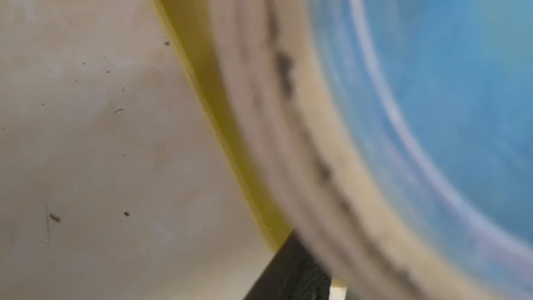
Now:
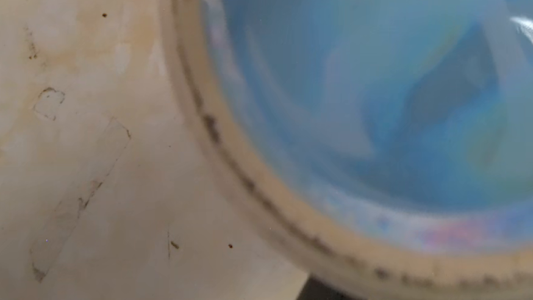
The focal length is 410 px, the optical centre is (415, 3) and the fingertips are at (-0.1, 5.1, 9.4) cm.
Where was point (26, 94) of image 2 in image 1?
out of view
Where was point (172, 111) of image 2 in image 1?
[47, 62]
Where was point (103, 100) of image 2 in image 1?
out of view
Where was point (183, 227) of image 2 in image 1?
[67, 197]
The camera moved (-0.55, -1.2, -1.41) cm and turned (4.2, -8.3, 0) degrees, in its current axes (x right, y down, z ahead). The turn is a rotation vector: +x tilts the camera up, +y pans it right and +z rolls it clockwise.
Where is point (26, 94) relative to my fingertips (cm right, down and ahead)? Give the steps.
Same point in image 1: out of view, so can't triangulate
Depth ≈ 18.0 cm
Right of the camera ≈ -17.2 cm
Down from the camera ≈ 3.8 cm
From the fingertips = (right, down, depth) − fingertips = (-17.2, 3.8, 18.0) − (-0.1, 5.1, 9.4) = (-17.1, -1.3, 8.6) cm
Between the fingers? no
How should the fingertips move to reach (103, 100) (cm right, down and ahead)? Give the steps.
Same point in image 1: out of view, so can't triangulate
Depth ≈ 17.7 cm
Right of the camera ≈ -13.6 cm
Down from the camera ≈ 3.9 cm
From the fingertips = (right, down, depth) − fingertips = (-13.6, 3.9, 17.7) − (-0.1, 5.1, 9.4) = (-13.5, -1.2, 8.3) cm
Between the fingers? no
